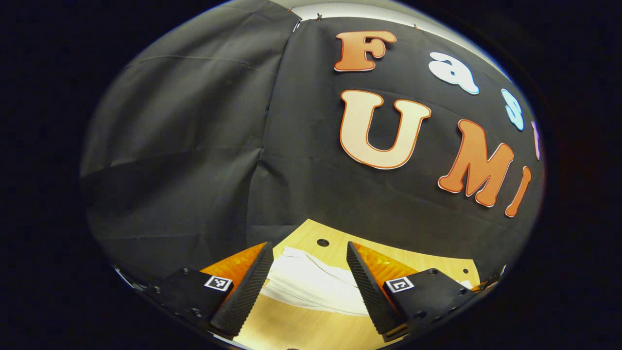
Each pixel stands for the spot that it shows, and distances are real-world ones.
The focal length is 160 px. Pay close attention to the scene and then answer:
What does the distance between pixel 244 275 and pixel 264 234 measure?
25.14 inches

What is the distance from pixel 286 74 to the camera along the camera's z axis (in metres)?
0.427

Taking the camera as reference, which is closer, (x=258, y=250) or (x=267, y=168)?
(x=258, y=250)

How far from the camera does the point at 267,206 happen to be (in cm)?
61.9

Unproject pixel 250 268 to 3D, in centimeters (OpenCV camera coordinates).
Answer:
(-4.2, 7.1, 8.6)

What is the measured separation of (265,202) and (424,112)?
65.3cm

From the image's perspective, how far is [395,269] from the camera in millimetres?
77

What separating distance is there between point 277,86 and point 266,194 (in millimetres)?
468

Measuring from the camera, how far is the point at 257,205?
615 mm

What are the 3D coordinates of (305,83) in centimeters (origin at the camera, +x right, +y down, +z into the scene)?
(-1.8, -36.2, 43.6)

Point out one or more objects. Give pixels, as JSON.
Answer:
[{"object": "wall", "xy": [194, 146]}, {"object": "white trousers", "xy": [311, 284]}]

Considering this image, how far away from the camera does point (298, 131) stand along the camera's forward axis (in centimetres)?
49.8

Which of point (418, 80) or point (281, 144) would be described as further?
point (281, 144)

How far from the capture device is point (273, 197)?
23.73 inches

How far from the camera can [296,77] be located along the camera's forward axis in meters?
0.429

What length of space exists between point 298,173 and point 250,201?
0.253 m

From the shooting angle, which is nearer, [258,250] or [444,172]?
[258,250]

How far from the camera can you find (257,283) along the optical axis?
0.083 metres
